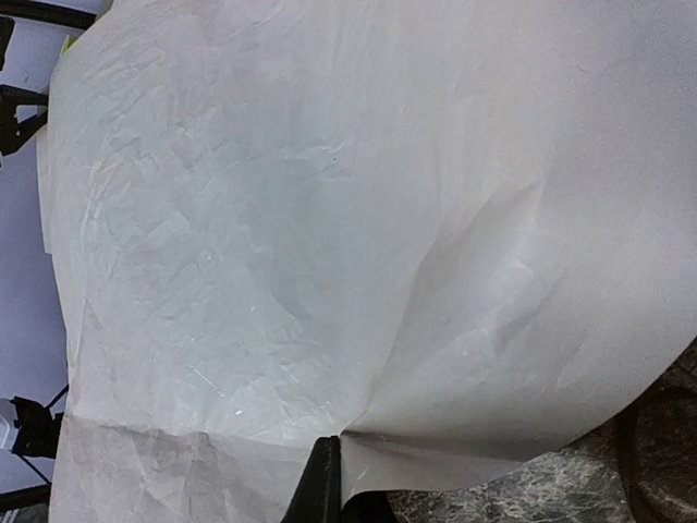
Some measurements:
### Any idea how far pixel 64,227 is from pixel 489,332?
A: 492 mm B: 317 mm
B

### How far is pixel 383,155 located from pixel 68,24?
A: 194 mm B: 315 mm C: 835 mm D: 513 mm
C

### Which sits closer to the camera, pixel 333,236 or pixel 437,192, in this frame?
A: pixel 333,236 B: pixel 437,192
B

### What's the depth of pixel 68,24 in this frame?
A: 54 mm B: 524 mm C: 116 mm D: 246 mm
B

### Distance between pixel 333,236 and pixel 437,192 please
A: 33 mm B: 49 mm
B

